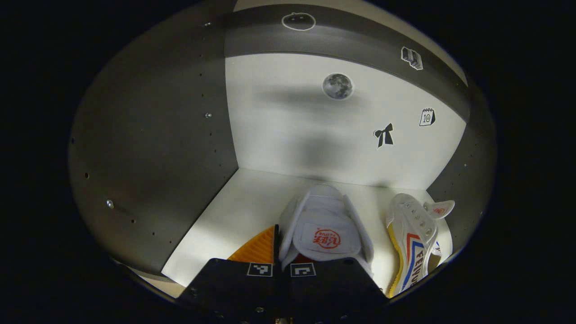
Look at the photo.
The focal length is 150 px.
Is it the back wall at column 293, row 134 or the point at column 218, row 218 that's closer to the camera? Reply in plain English.
Answer:
The point at column 218, row 218, by the look of it.
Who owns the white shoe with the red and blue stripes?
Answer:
I can't tell from the photo who owns it.
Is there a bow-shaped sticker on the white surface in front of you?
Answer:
Yes, there is a dark bow-shaped sticker on it.
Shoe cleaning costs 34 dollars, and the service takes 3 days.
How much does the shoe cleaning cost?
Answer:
The shoe cleaning costs 34 dollars.
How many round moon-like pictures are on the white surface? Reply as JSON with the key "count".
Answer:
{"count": 1}
Answer this for the image: the point at column 268, row 197 closer to the camera than the point at column 320, row 105?
Answer:
No.
